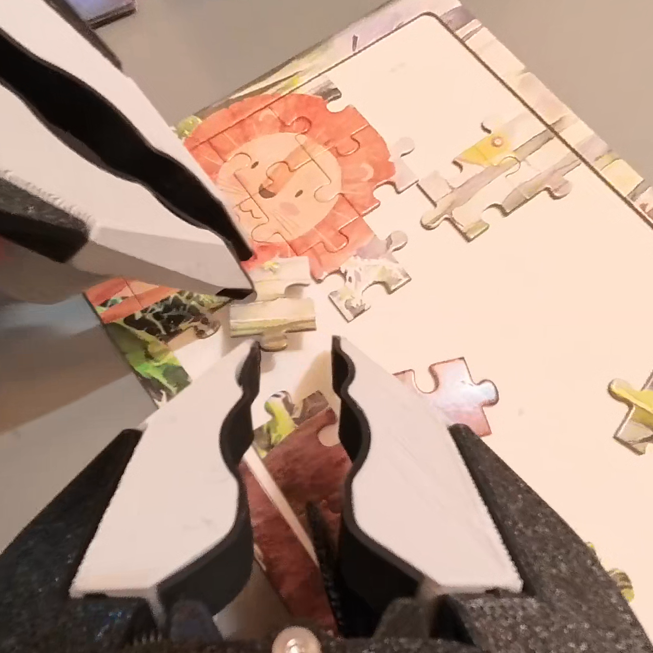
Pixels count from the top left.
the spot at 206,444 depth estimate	8.4 centimeters.
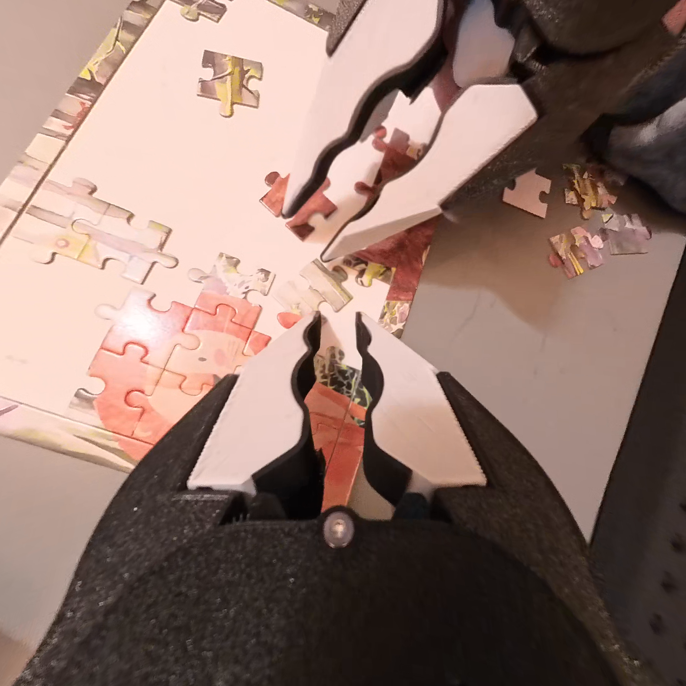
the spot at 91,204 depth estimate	14.8 centimeters.
